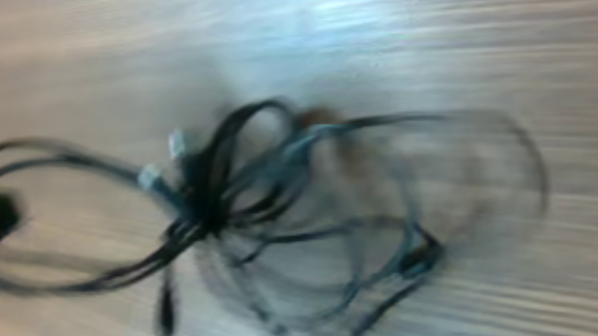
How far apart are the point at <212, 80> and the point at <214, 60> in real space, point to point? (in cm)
1.2
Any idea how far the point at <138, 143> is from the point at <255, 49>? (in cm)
12.0
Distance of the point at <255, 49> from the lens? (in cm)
34.9
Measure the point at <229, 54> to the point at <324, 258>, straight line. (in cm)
13.2
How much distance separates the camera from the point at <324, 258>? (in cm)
34.2
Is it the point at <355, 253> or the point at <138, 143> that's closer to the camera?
point at <355, 253>
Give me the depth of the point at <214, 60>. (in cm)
36.7
